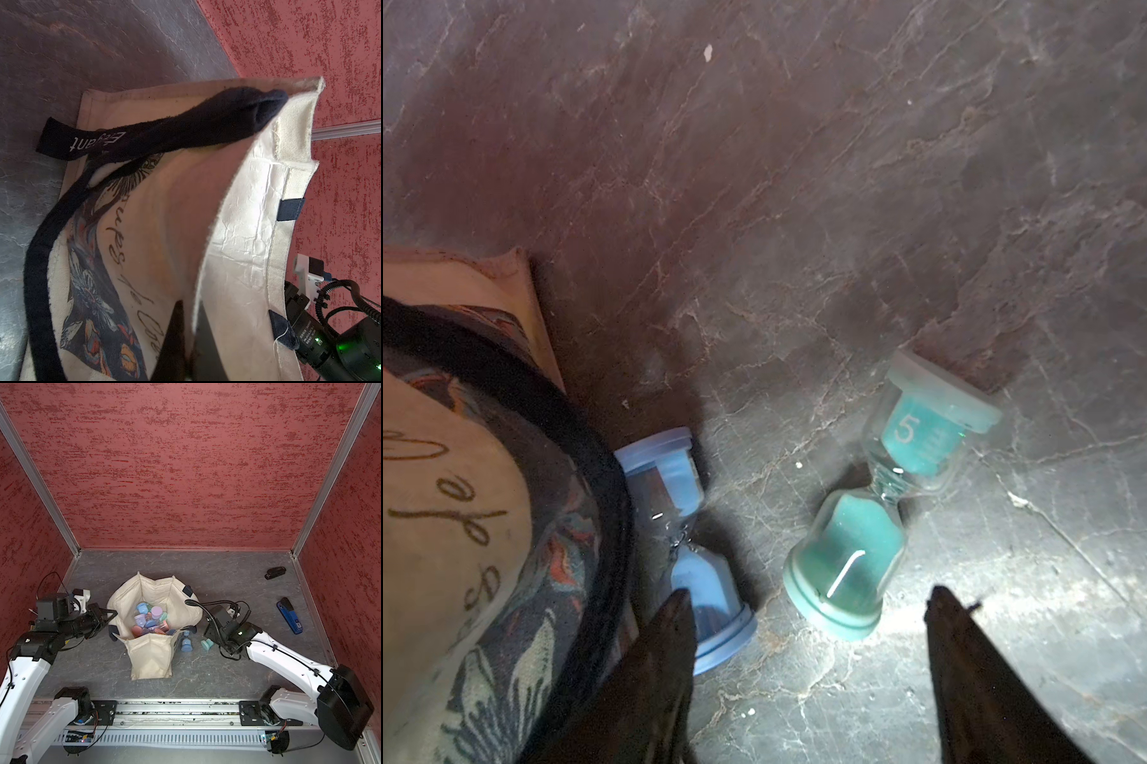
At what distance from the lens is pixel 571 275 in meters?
0.28

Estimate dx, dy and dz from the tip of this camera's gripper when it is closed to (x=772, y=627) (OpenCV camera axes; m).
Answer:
(-0.005, 0.066, 0.124)

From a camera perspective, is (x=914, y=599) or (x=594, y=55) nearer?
(x=914, y=599)

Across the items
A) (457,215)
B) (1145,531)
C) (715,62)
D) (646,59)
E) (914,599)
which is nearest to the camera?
(1145,531)

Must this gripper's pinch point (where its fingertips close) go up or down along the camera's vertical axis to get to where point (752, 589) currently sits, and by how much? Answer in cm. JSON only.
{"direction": "down", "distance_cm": 5.0}

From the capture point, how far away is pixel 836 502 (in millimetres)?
180

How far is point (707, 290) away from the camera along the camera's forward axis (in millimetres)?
229

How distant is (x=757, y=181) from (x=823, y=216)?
0.131ft

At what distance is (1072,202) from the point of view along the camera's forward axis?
0.488 feet

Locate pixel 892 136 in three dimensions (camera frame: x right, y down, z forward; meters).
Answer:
(0.056, -0.099, 0.180)

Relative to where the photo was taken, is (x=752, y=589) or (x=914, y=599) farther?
(x=752, y=589)

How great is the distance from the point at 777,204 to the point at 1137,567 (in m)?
0.20

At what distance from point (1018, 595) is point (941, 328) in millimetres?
105

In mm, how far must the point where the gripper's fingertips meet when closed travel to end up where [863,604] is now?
79

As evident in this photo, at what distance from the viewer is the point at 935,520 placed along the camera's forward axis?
7.03 inches

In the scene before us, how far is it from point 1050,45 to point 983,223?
64mm

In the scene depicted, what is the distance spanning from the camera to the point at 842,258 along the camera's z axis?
0.19 metres

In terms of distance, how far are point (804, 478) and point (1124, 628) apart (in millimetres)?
134

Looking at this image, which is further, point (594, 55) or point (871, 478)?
point (594, 55)

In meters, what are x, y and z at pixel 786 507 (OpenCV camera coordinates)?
(0.011, 0.057, 0.213)

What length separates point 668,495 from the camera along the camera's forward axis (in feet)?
0.70

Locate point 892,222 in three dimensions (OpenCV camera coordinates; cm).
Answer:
(5.6, -6.5, 18.1)

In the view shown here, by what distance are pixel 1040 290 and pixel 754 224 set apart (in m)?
0.13

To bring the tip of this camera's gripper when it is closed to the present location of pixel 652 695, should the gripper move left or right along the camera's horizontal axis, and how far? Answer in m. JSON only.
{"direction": "left", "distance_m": 0.028}

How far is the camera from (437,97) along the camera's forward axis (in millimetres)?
340

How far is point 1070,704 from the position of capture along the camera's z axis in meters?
0.16

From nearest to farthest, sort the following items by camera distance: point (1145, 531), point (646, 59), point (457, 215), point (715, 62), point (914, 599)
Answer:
point (1145, 531) → point (914, 599) → point (715, 62) → point (646, 59) → point (457, 215)
